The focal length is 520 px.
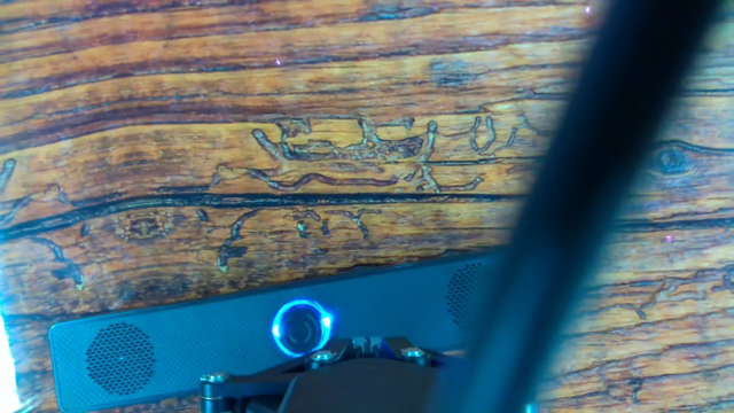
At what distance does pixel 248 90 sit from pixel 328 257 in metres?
0.136

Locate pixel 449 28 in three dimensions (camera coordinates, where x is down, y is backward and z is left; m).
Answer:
(-0.135, -0.378, -0.056)

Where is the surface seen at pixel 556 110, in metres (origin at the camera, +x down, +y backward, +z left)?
(-0.076, -0.382, -0.136)

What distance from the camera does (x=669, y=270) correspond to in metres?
0.388

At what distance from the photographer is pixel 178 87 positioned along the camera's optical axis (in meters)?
0.378

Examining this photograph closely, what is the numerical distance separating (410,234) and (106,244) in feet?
0.735

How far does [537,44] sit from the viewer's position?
14.93 inches

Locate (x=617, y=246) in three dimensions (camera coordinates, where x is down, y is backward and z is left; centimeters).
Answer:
(2.4, -38.7, -18.3)

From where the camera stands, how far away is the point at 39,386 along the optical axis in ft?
1.271

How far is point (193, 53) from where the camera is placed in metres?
0.377

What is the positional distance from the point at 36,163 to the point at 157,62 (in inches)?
4.56

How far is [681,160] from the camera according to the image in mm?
384

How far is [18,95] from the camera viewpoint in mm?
377

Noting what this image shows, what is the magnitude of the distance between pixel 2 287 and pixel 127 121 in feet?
0.510

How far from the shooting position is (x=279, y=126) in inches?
14.93

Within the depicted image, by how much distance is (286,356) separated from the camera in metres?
0.327

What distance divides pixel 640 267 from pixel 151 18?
402 millimetres

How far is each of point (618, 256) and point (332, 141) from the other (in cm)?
22.9
